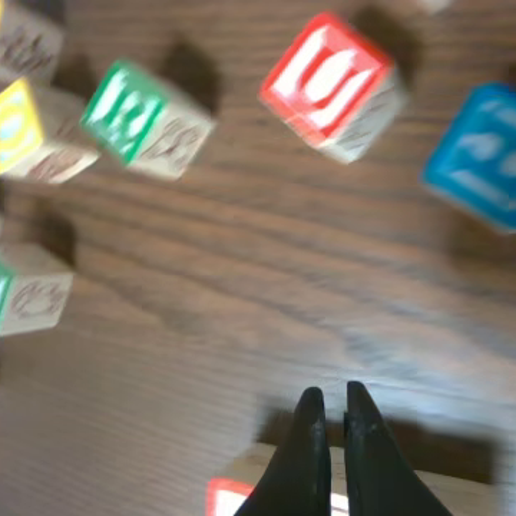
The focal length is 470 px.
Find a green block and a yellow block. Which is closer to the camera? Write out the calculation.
Green block: at (129, 101), depth ≈ 16.5 cm
Yellow block: at (12, 134), depth ≈ 18.6 cm
Comparison: 16.5 < 18.6
Answer: green block
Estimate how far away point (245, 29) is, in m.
0.182
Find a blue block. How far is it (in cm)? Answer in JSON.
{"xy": [512, 148], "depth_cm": 12.0}
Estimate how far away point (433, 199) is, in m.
0.158
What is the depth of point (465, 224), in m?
0.154
